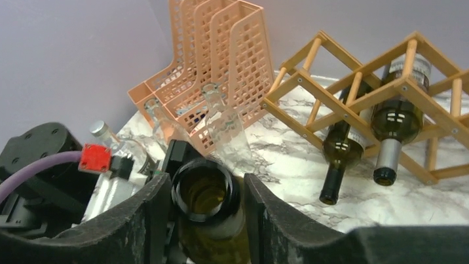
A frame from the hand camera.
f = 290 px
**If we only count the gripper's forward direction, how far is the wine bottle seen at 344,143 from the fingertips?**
10 inches

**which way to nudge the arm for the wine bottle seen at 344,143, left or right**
Right

